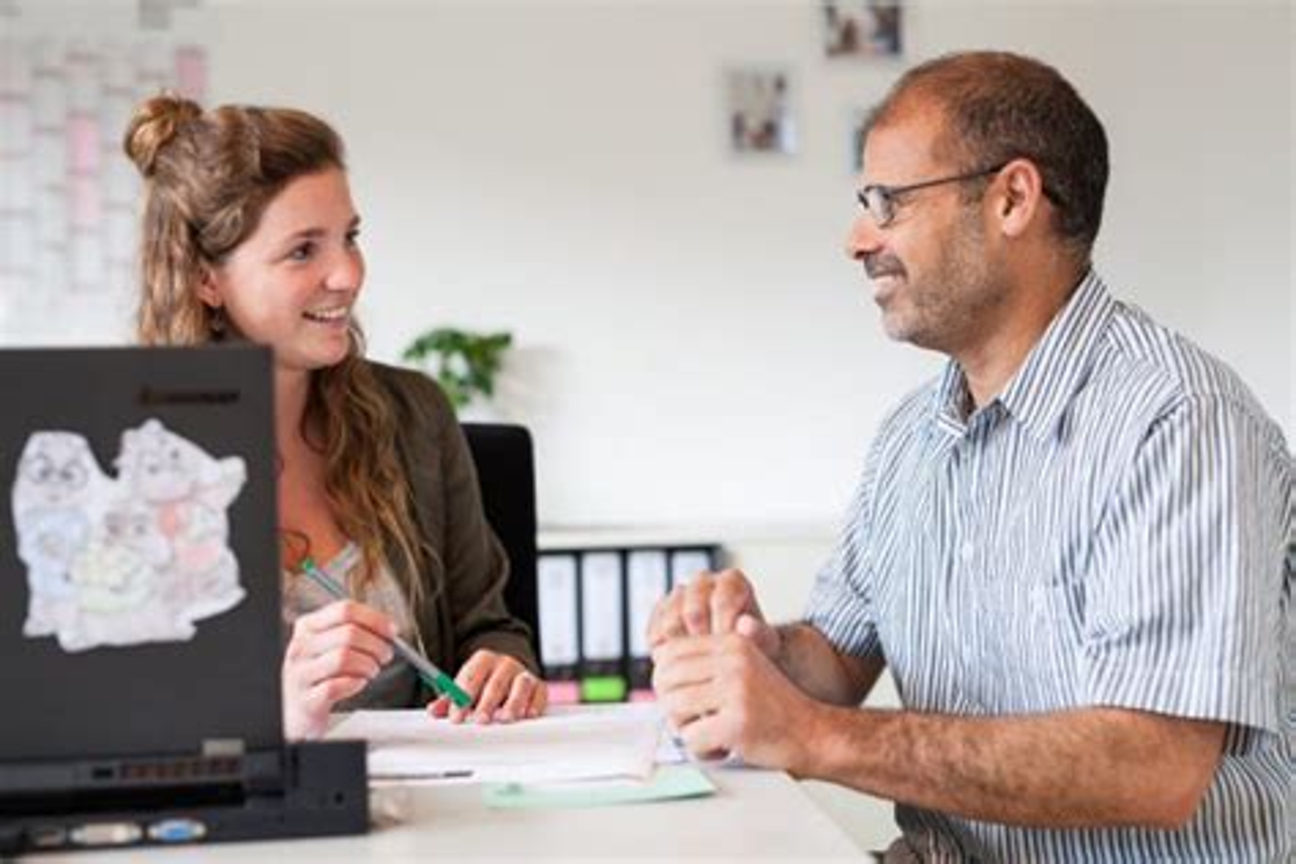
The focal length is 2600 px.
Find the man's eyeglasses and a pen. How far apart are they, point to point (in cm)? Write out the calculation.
Man's eyeglasses: pixel (895, 195), depth ~ 189.2 cm
Pen: pixel (397, 643), depth ~ 174.9 cm
Difference in the image plane ~ 46.9 cm
Depth difference = 189.2 - 174.9 = 14.3 cm
Total distance = sqrt(difference in the image plane**2 + depth difference**2) = sqrt(46.9**2 + 14.3**2) = 49.0 cm
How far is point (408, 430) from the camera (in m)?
2.192
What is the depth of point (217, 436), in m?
1.473
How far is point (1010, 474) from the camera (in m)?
1.839
